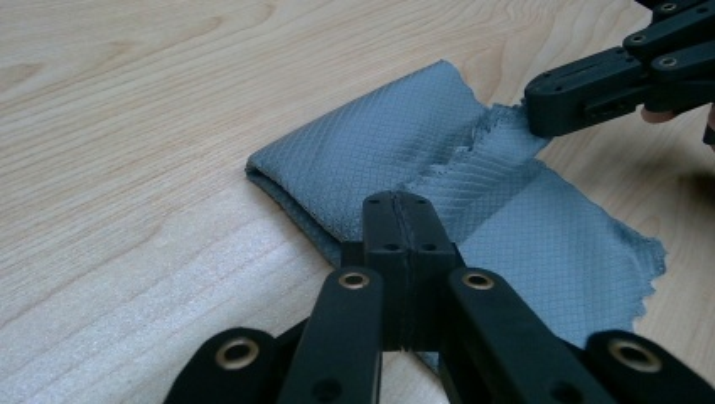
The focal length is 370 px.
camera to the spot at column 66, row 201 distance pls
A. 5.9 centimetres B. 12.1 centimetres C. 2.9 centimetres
B.

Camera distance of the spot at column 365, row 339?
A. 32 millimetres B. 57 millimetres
B.

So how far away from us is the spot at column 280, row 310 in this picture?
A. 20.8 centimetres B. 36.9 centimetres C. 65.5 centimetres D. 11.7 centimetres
D.

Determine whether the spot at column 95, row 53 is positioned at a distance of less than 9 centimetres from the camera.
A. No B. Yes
A.

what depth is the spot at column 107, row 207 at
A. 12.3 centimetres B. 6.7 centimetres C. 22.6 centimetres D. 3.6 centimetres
A.

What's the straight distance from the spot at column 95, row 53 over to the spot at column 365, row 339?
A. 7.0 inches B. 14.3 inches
A.

